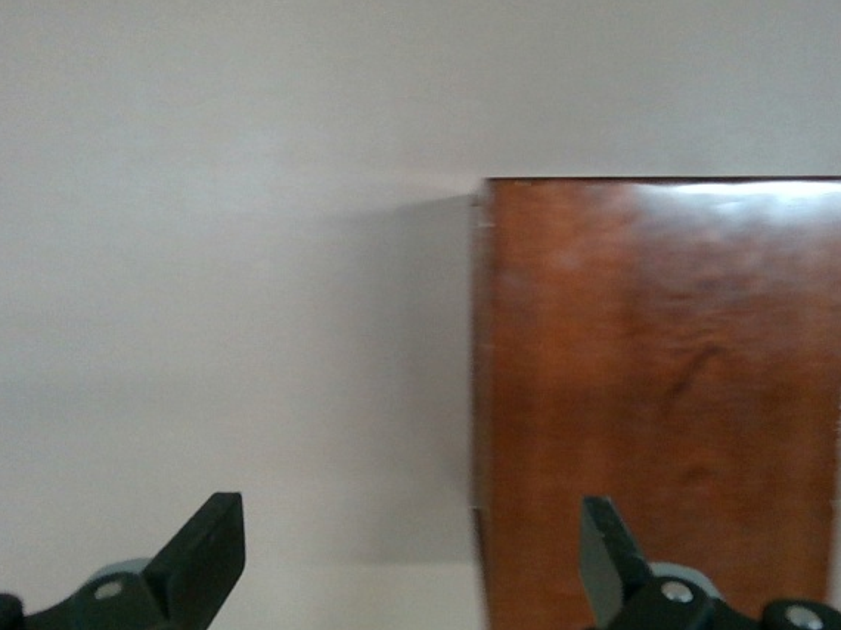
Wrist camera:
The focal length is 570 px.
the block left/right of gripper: right
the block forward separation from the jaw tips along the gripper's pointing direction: 9 in
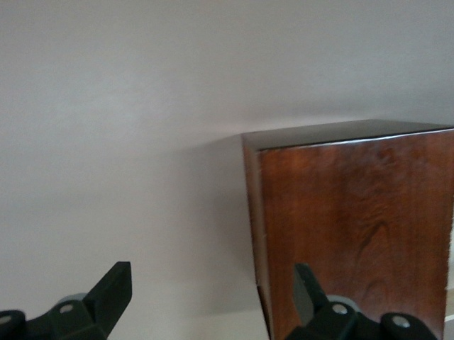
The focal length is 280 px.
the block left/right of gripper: right
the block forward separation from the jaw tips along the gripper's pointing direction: 8 in
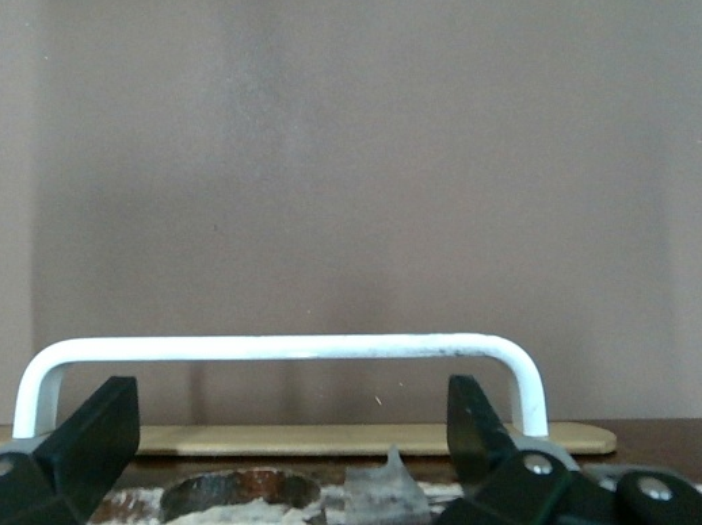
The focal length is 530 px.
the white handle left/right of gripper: left
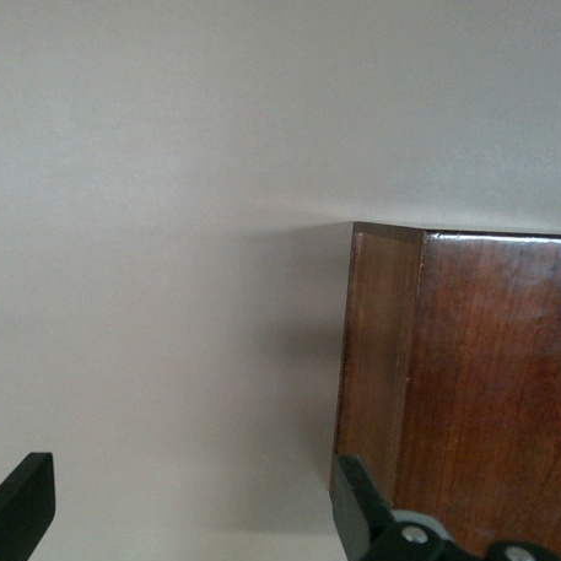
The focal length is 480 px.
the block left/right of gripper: right
